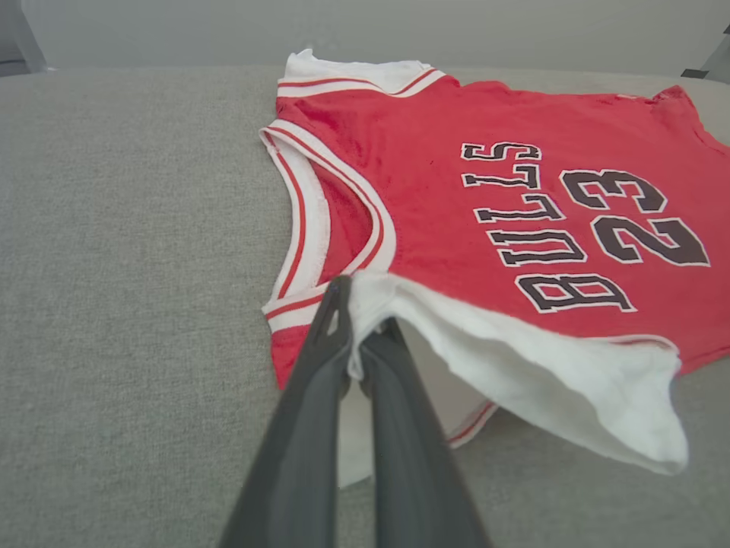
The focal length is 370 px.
For this image, is the camera closer to point (219, 171) or not, when compared with point (91, 216)? Yes or no?
no
For this image, is the camera closer to point (253, 138) or not, when compared with point (240, 439)? Yes or no?
no
For this image, is the camera closer to point (404, 84) or not, when compared with point (405, 248)? Yes or no?
no
